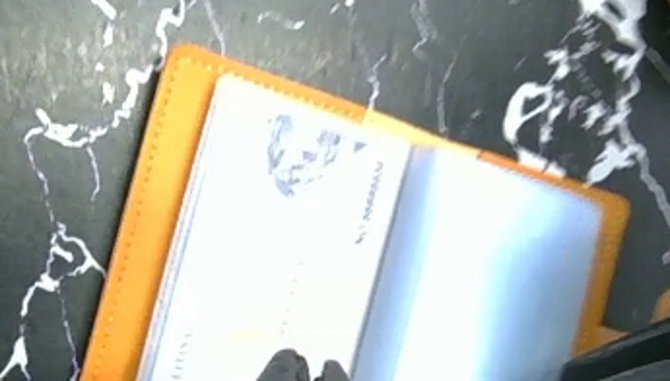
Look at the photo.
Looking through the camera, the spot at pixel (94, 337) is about 22 cm away.
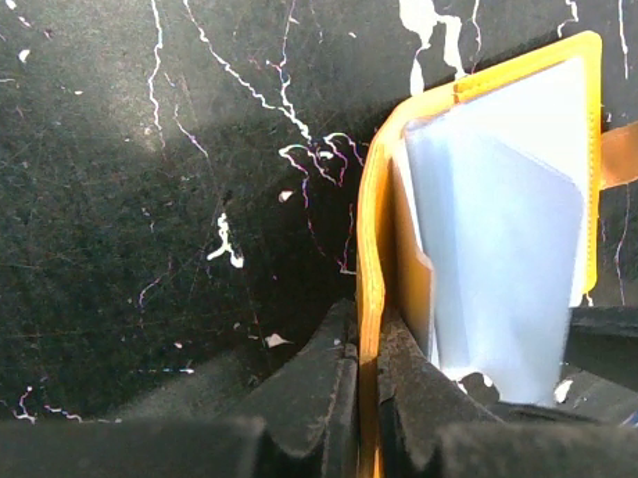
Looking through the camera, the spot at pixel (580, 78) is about 19 cm away.
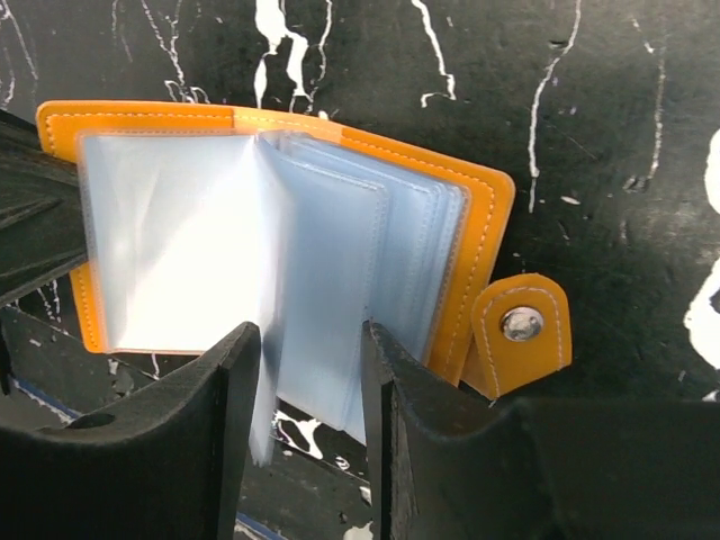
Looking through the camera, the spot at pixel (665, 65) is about 12 cm away.
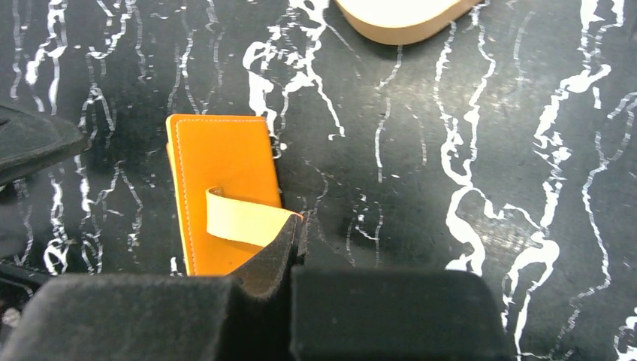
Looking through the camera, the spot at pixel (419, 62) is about 20 cm away.
